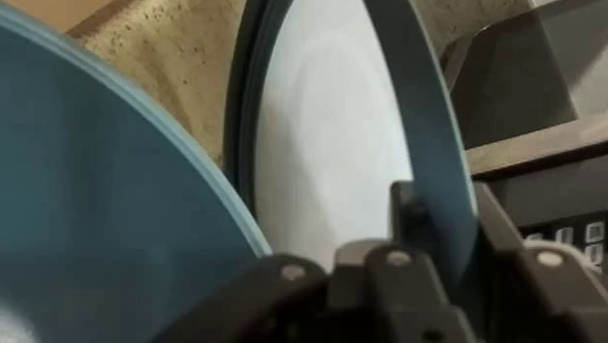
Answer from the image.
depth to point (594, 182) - 15.8 inches
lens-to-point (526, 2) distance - 30.0 inches
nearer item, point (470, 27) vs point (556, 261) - point (556, 261)
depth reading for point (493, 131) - 22.0 inches
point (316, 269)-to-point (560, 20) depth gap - 22.3 inches
